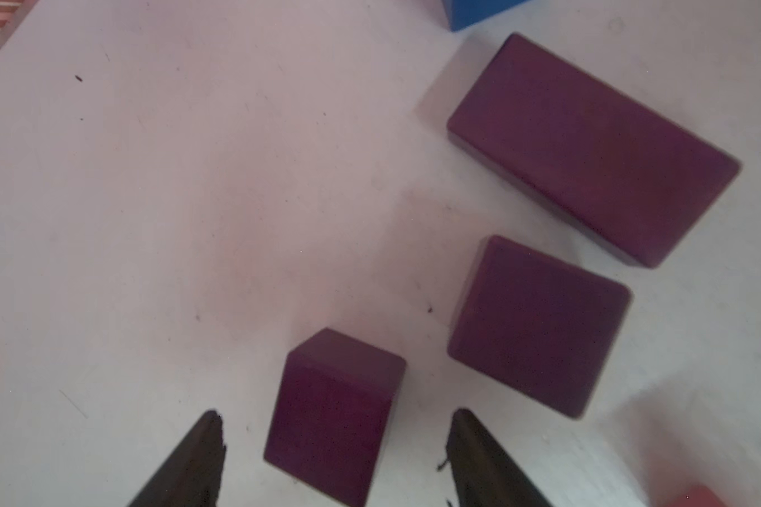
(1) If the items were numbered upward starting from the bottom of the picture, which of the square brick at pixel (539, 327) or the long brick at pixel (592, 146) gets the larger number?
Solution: the long brick
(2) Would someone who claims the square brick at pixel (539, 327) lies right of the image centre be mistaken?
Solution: no
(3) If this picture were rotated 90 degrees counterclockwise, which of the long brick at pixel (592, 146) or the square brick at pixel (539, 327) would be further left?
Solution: the long brick
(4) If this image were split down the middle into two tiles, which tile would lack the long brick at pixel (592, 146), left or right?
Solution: left
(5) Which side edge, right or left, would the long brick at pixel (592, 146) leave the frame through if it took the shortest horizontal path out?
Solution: right
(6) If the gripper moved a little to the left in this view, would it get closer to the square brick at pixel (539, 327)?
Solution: no
